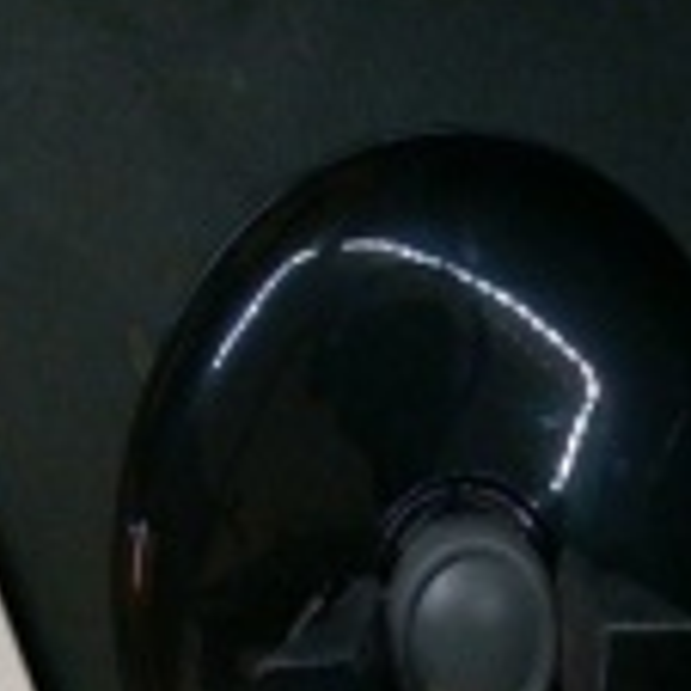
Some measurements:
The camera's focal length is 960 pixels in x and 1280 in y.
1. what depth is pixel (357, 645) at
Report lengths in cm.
11.6 cm
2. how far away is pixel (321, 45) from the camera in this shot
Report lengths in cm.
16.1 cm
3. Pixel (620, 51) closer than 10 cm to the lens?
no
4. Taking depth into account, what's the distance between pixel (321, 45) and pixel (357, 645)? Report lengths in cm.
7.8 cm
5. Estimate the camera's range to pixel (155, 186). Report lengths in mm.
164 mm
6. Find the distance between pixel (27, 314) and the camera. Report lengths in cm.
16.5 cm
